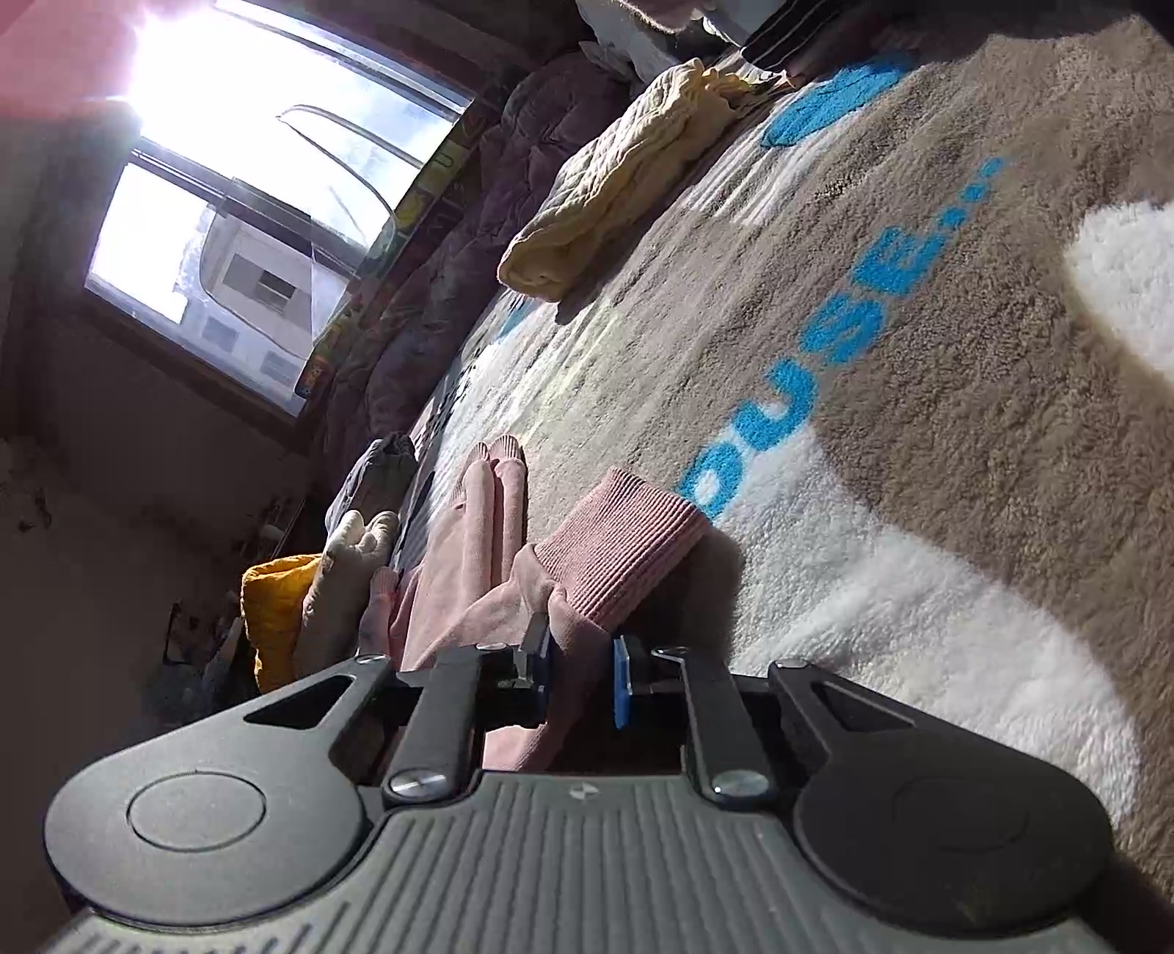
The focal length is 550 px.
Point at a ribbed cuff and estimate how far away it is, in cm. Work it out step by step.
Pixel: (629, 531)
Endpoints: (567, 596), (666, 491)
Span in pixels = sqrt((666 - 567)^2 + (596 - 491)^2) = 144 px
Actual span ≈ 3.7 cm
Distance from the camera = focal length * actual span / span in pixels = 550 * 3.7 / 144 = 14.1 cm
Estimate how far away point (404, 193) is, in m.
1.517
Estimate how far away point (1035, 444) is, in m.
0.075
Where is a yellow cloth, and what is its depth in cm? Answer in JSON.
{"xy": [613, 180], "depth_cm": 39.9}
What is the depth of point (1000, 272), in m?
0.092
